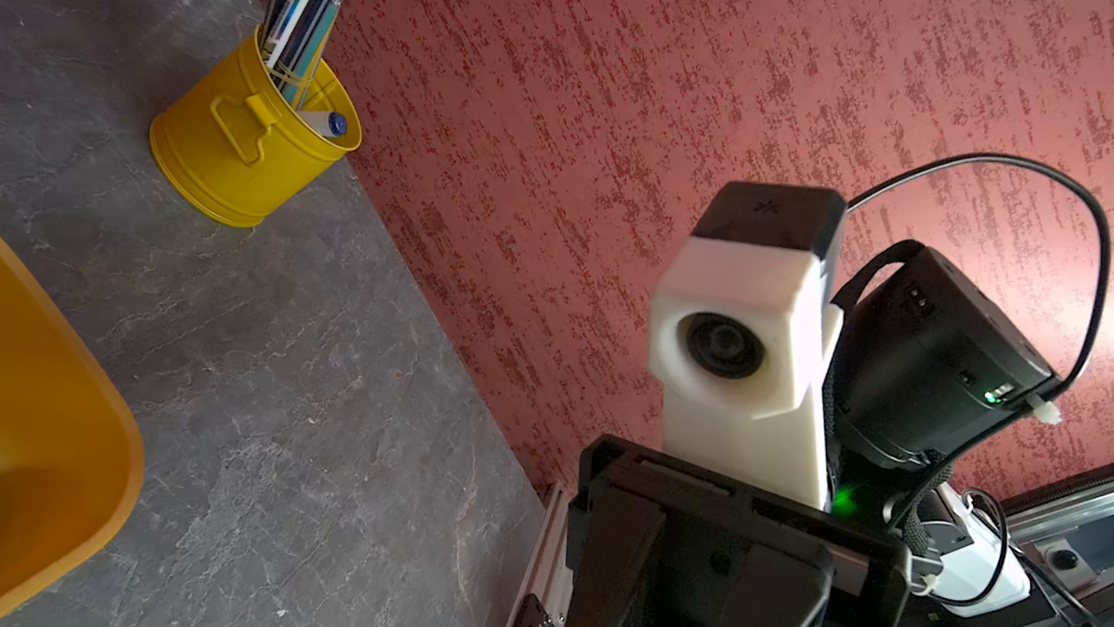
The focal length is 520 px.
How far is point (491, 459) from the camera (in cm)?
65.3
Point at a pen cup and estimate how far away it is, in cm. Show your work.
Position in the image: (237, 151)
Edges: (177, 189), (331, 70)
Size in the image = sqrt((331 - 177)**2 + (189 - 70)**2) = 195 px
Real size ~ 14.6 cm
Depth = focal length * real size / size in the image = 520 * 14.6 / 195 = 38.9 cm
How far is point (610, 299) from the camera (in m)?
0.697
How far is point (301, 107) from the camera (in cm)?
39.5
